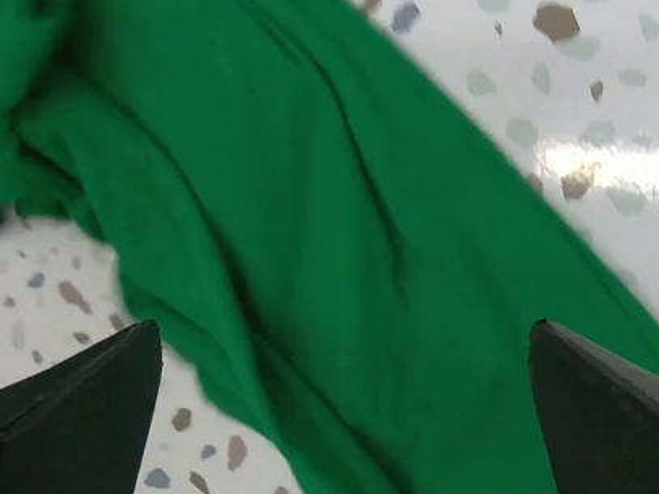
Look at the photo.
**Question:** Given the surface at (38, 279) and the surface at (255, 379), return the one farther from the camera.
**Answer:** The surface at (38, 279) is deeper.

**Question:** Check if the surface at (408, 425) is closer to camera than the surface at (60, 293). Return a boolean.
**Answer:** true

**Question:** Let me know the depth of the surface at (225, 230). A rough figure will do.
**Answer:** Estimated at 0.31 metres.

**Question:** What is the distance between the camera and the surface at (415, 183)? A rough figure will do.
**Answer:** Depth: 0.30 metres.

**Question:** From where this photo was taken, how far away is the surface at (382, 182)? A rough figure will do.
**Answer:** It's 0.30 metres away.

